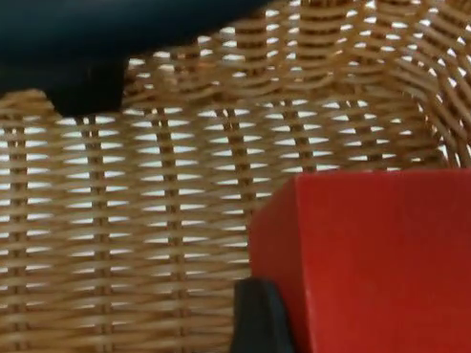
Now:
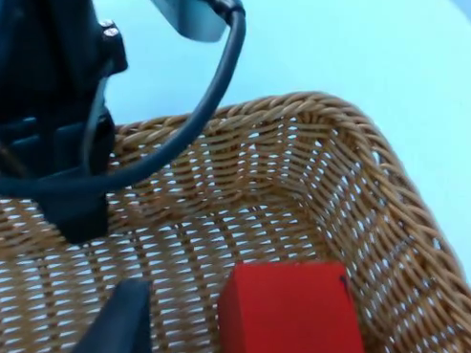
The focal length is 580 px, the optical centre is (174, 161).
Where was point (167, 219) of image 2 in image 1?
[213, 100]
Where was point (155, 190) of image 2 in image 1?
[202, 53]
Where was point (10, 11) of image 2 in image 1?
moved
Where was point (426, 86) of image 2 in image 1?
out of view
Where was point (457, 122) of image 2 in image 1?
out of view
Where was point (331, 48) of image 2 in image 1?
out of view
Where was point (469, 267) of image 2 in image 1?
out of view
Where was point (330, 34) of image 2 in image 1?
out of view
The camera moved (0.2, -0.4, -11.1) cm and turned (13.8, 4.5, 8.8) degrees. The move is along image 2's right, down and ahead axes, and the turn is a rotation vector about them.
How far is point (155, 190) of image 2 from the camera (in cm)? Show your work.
Match in image 1: (202, 53)
Lens distortion: small
With the camera's turn undone = (202, 53) rotated by (-13.8, -4.5, -8.8) degrees = (150, 194)
Shift in x = 150 − 155 = -5 px, too small to triangulate
Estimated depth ≈ 37.2 cm
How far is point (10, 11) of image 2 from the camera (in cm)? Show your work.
Match in image 1: it moved, so can't triangulate
Estimated depth ≈ 20.8 cm
